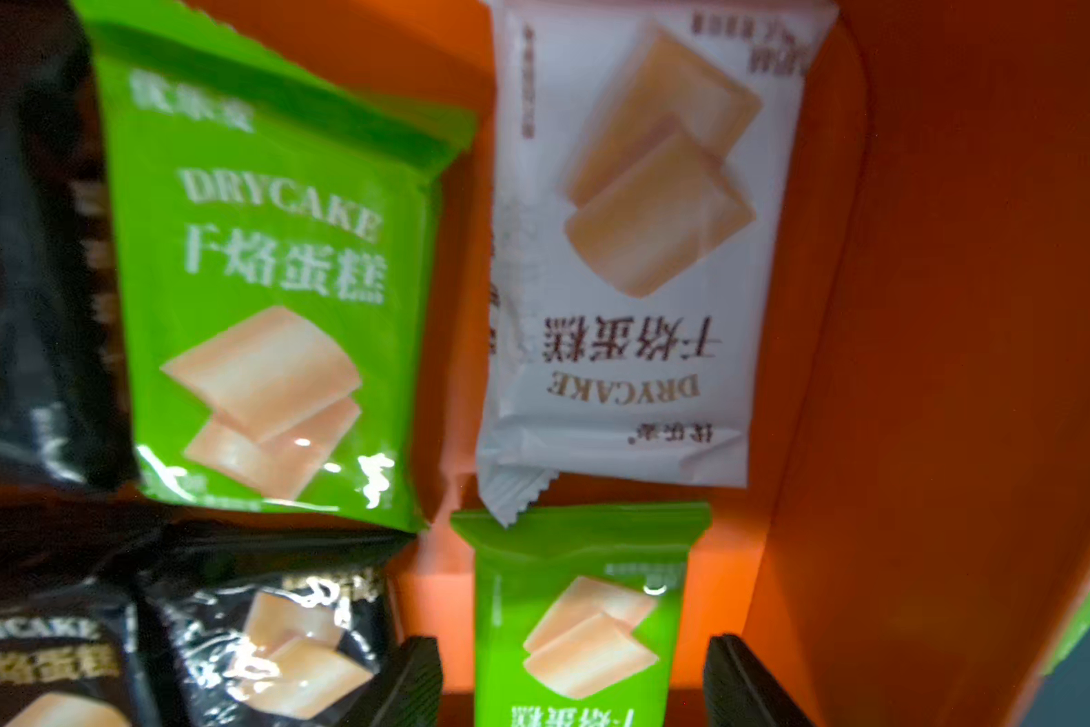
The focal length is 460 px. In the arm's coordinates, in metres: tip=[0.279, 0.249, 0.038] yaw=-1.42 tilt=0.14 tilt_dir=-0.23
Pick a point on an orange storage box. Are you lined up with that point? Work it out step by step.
Orange storage box: pixel (986, 357)
Going straight down, the gripper lands at: (575, 642)
Error right in the image ≈ 0.051 m
Error up in the image ≈ 0.065 m
Image right, in the arm's axes = (cos(yaw), sin(yaw)) = (cos(-1.42), sin(-1.42)) = (0.150, -0.989)
Image up, in the arm's axes = (-sin(yaw), cos(yaw)) = (0.989, 0.150)
Move = error right · image right + error up · image up = 0.051 · (0.150, -0.989) + 0.065 · (0.989, 0.150) = (0.072, -0.041) m
Goal = tip + move = (0.279, 0.249) + (0.072, -0.041) = (0.351, 0.208) m
Distance to move = √(0.072² + (-0.041)²) = 0.083 m
Lined up (within 0.02 m)? 0.083 ≥ 0.02, so no
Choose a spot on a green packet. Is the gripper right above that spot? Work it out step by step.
Green packet: pixel (274, 176)
Going straight down, the gripper lands at: (575, 642)
Error right in the image ≈ -0.048 m
Error up in the image ≈ 0.087 m
Image right, in the arm's axes = (cos(yaw), sin(yaw)) = (cos(-1.42), sin(-1.42)) = (0.150, -0.989)
Image up, in the arm's axes = (-sin(yaw), cos(yaw)) = (0.989, 0.150)
Move = error right · image right + error up · image up = -0.048 · (0.150, -0.989) + 0.087 · (0.989, 0.150) = (0.079, 0.061) m
Goal = tip + move = (0.279, 0.249) + (0.079, 0.061) = (0.358, 0.310) m
Distance to move = √(0.079² + 0.061²) = 0.100 m
Lined up (within 0.02 m)? 0.100 ≥ 0.02, so no
